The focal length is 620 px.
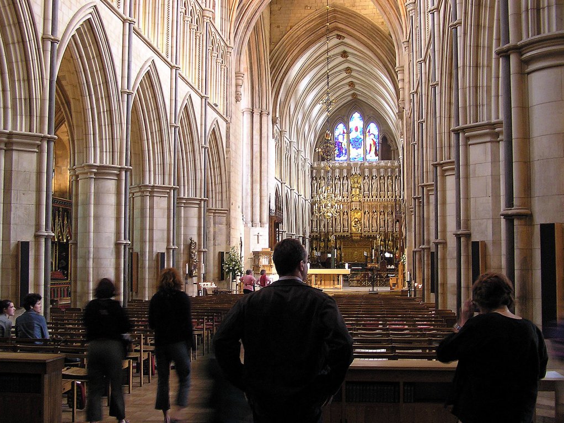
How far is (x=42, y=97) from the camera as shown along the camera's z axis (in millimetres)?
12174

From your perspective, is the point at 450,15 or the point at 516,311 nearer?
the point at 516,311

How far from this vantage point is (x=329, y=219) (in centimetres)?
5053

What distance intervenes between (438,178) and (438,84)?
2.43m

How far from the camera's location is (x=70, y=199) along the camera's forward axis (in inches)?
1002

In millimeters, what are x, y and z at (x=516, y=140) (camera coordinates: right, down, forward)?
(2840, -854, 7495)

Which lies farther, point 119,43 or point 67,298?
point 67,298

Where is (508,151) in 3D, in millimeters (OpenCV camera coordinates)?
(2816, -747, 7702)

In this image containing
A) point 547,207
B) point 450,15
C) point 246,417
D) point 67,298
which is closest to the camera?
point 246,417

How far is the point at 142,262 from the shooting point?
1921cm

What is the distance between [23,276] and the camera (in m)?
11.5

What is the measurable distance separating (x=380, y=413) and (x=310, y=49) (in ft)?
116

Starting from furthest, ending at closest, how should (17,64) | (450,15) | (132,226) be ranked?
1. (132,226)
2. (450,15)
3. (17,64)

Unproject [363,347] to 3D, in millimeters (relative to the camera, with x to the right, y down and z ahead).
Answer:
(898, 1498, 6820)

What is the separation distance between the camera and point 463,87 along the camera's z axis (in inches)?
485

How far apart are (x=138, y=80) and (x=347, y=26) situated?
74.4 feet

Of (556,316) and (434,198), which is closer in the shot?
(556,316)

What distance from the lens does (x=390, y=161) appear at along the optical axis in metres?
51.0

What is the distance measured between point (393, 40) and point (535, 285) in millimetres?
26560

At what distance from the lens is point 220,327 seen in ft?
9.86

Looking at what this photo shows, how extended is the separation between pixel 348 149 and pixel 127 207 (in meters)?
38.7

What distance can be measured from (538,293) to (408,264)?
2309cm

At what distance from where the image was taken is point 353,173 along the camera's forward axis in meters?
50.4
